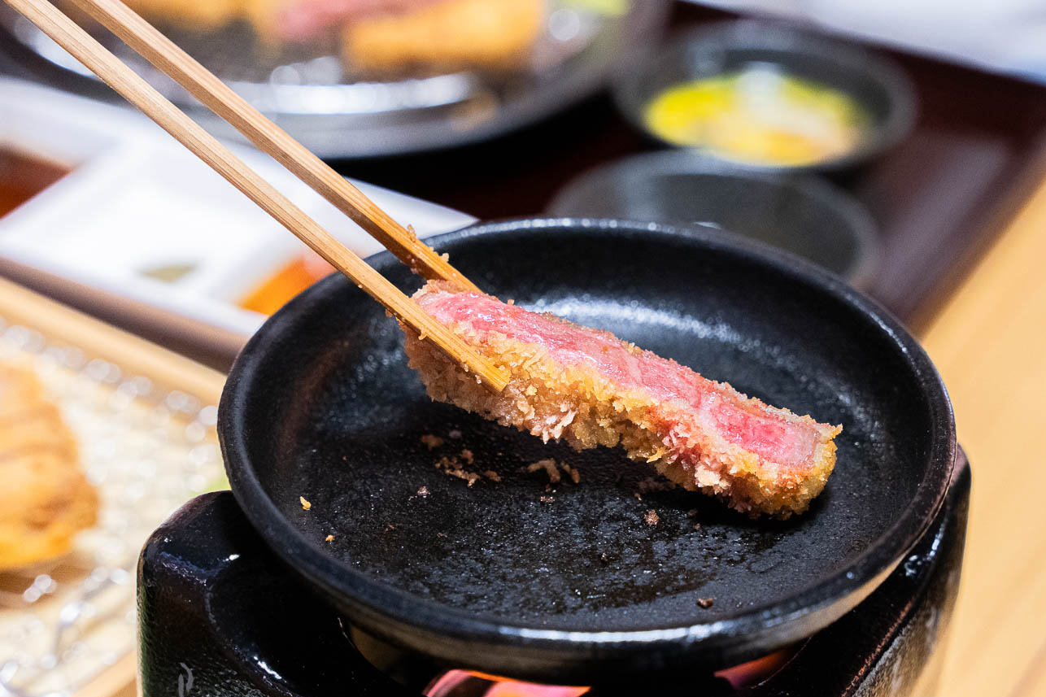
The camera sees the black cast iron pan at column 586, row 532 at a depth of 35 centimeters.
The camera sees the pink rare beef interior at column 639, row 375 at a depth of 35 centimeters.
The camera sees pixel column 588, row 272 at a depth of 41 centimeters.
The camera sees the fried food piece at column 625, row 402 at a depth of 35 centimeters.
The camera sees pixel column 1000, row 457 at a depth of 50 centimeters.
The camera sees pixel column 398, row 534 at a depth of 35 centimeters.
